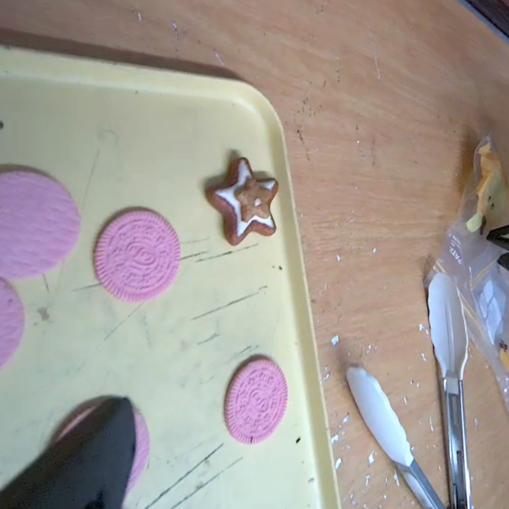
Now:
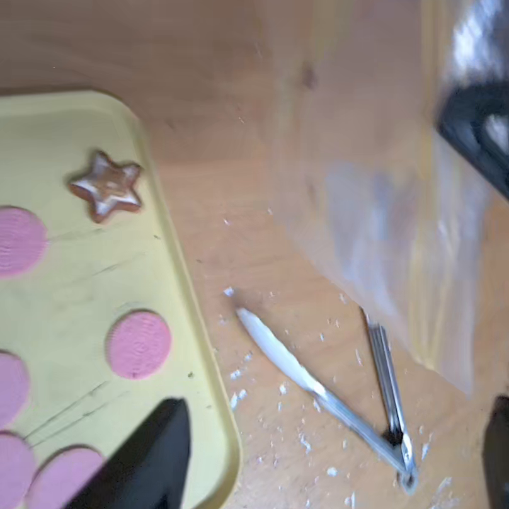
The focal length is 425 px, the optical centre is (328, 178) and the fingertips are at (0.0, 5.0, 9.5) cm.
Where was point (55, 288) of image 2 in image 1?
[182, 321]
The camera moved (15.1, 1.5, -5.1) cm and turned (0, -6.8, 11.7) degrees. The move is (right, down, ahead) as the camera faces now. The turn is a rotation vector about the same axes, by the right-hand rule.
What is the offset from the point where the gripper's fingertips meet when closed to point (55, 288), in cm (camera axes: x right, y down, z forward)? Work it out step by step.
In image 1: (182, 321)
Lens distortion: small
With the camera's turn undone = (182, 321) rotated by (0, 6.8, -11.7) degrees = (267, 338)
Disparity in x = 267 - 55 = 212 px
Pixels from centre = 267 - 328 = -61 px
Depth = (focal length * move right - pixels from centre * move ahead) / disparity = (425 * 15.1 - (-61) * (-5.1)) / 212 = (6417.5 - 311.1) / 212 = 6106.4 / 212 = 28.8 cm
Right of the camera ~ -18.6 cm
Down from the camera ~ 7.0 cm
From the fingertips = (right, down, depth) - fingertips = (-18.6, 7.0, 28.8) - (0.0, 5.0, 9.5) = (-18.6, 2.0, 19.3) cm
Between the fingers? no
